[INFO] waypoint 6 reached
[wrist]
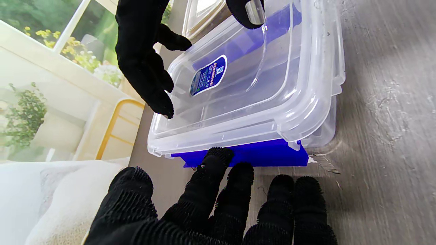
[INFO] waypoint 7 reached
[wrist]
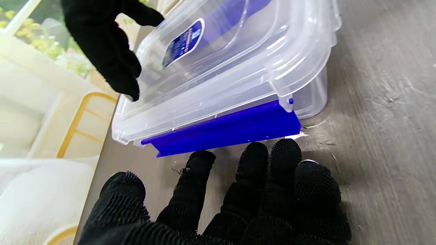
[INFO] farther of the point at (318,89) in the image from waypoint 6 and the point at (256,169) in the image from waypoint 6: the point at (256,169) in the image from waypoint 6
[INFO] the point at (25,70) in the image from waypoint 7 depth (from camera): 13 in
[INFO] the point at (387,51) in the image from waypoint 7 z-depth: 4 in
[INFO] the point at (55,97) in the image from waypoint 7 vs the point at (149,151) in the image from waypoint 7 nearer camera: the point at (149,151) in the image from waypoint 7
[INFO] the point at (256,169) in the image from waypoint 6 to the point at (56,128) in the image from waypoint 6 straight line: 15 in
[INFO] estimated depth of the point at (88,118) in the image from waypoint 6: 16 in
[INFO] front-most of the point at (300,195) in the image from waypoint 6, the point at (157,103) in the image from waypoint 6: the point at (300,195) in the image from waypoint 6
